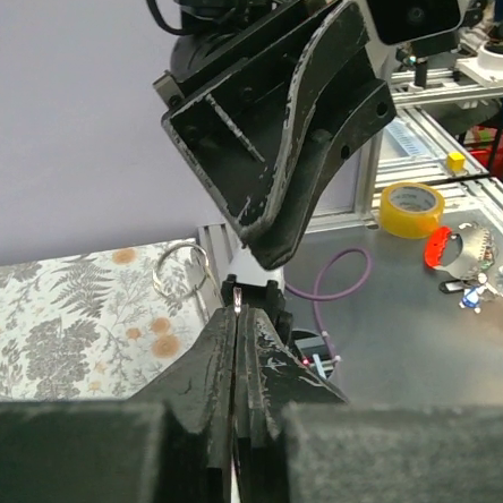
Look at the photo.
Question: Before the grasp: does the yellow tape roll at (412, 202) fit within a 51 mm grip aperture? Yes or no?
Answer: no

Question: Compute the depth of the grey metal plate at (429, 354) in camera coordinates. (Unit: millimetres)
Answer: From the lens, the grey metal plate at (429, 354) is about 644 mm away.

